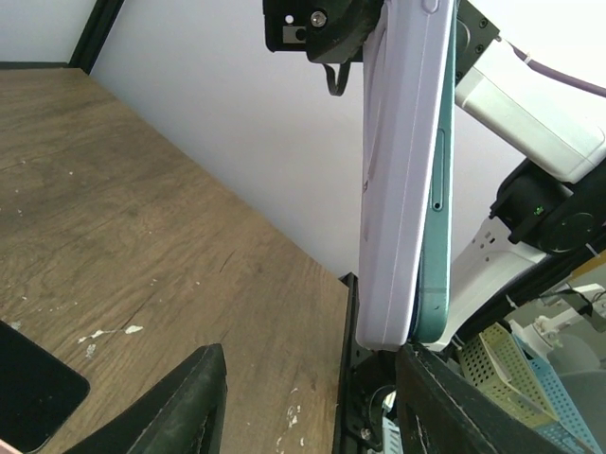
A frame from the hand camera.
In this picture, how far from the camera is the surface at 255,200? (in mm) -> About 829 mm
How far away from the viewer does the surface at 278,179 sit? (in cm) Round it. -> About 80 cm
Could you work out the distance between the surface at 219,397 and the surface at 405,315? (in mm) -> About 50 mm
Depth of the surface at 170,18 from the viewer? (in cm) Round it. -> About 71 cm
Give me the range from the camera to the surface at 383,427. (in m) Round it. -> About 0.56 m
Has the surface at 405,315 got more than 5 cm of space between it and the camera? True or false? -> True
